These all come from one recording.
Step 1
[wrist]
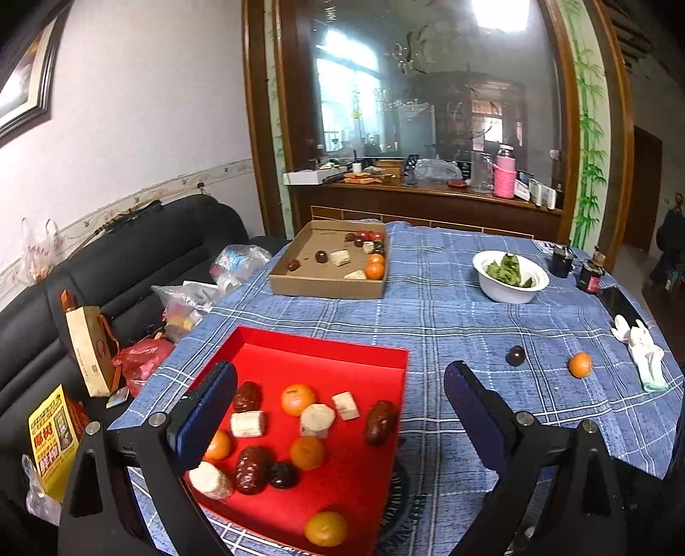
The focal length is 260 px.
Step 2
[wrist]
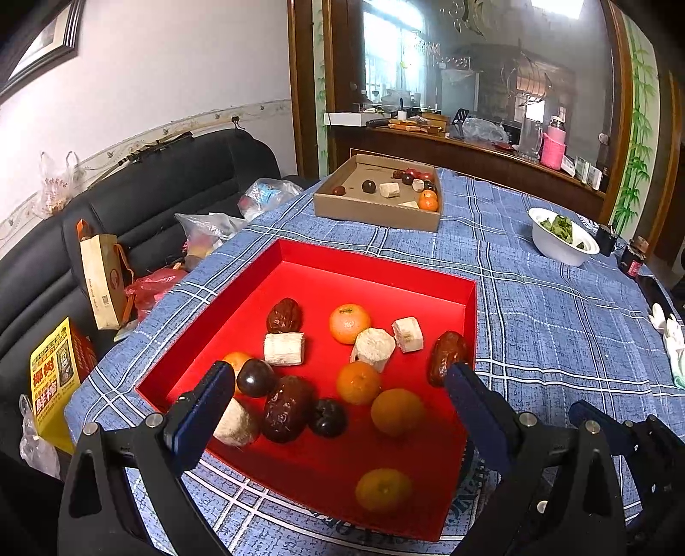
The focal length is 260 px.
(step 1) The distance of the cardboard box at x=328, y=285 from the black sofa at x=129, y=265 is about 92.6 cm.
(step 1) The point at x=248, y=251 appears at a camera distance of 101.4 cm.
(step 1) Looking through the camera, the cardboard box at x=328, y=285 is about 44.3 cm away.
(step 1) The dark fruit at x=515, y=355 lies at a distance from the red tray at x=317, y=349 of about 26.1 cm.
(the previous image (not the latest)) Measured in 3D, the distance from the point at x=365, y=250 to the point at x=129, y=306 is 93.3 cm.
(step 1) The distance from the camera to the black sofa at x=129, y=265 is 81.6 cm.
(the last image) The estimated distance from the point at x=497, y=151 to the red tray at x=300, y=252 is 80.8 cm.
